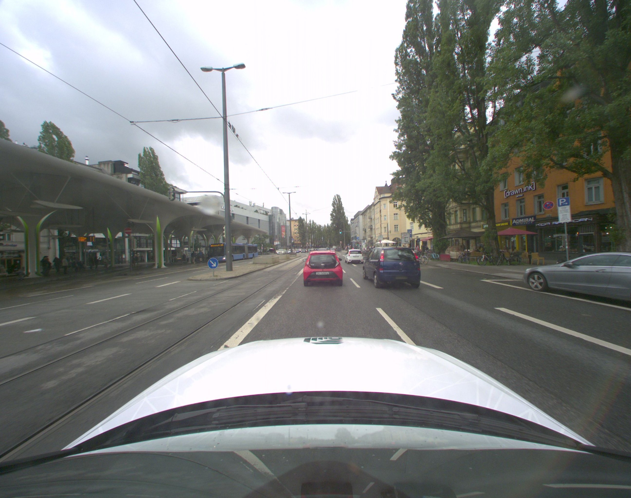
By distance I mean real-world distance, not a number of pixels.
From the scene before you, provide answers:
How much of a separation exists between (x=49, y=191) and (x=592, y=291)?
1254 inches

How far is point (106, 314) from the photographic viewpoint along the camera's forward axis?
5826mm

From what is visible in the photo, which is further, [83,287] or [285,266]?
[285,266]

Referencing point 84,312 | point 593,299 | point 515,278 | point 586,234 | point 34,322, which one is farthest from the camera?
point 586,234

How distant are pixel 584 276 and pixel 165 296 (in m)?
12.8

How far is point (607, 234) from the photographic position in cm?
1066

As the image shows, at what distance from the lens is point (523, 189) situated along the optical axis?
24.0 meters

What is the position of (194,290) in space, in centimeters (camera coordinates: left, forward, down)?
(471, 890, 162)

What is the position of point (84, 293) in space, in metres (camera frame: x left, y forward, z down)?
(9.79, 9.79, 1.88)

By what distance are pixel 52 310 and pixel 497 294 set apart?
1305 cm

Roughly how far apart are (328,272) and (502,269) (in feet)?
39.1

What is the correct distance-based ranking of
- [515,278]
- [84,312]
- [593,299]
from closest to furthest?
1. [84,312]
2. [593,299]
3. [515,278]

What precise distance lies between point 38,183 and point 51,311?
18.8 m

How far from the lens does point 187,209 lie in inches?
979

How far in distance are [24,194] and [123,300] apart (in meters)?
20.3

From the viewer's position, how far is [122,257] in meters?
56.6

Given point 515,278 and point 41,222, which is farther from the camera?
point 41,222

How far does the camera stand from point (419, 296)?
7.36 metres

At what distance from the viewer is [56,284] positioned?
15368mm

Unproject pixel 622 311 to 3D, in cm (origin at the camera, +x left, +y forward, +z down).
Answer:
(-705, 551, 147)

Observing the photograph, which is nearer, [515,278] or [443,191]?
[515,278]

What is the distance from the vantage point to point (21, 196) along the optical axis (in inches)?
714

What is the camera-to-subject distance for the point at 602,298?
684 centimetres
